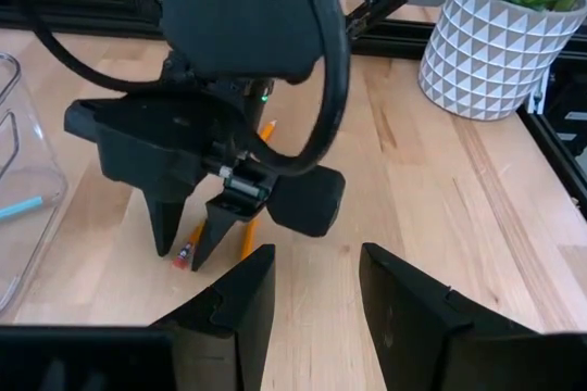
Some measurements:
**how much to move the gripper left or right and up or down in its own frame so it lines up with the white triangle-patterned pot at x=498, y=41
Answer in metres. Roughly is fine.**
The gripper should go 0.19 metres to the right and 0.08 metres up.

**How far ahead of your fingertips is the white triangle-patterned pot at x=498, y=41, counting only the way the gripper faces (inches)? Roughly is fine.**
Around 11 inches to go.

